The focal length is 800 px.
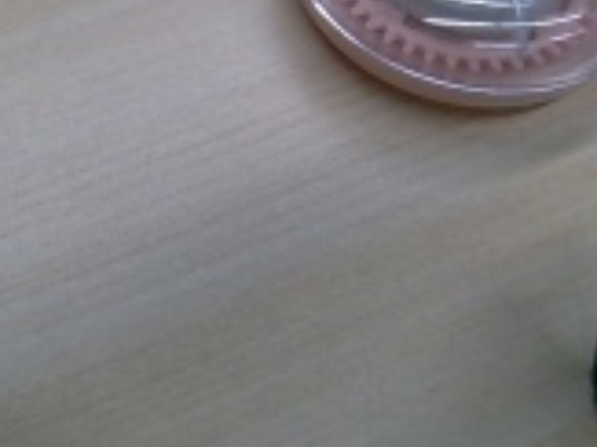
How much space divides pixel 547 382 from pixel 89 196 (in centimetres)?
6.3

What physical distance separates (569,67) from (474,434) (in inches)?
2.04

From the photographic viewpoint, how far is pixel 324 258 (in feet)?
0.35

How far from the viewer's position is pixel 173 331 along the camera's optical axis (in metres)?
0.10

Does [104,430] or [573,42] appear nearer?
[104,430]

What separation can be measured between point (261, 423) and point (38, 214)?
4.0 centimetres

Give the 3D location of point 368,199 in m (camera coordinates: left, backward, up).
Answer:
(-0.009, -0.113, 0.003)

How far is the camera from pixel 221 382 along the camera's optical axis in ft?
0.33

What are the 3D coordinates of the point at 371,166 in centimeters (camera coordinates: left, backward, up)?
(-1.0, -11.5, 0.8)

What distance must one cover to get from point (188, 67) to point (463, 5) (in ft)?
0.13

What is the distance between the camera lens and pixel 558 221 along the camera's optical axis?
0.380 feet

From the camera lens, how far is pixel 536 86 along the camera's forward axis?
0.12m

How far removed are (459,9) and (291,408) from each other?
0.194 feet

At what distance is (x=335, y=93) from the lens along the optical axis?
0.12m

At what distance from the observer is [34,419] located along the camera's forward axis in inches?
3.66

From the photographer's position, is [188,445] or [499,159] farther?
[499,159]

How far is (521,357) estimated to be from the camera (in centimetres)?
10.7

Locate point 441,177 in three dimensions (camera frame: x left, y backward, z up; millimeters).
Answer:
(-19, -116, 6)

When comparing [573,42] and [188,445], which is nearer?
[188,445]

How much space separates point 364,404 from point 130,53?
0.06 metres

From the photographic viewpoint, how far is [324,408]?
0.10m
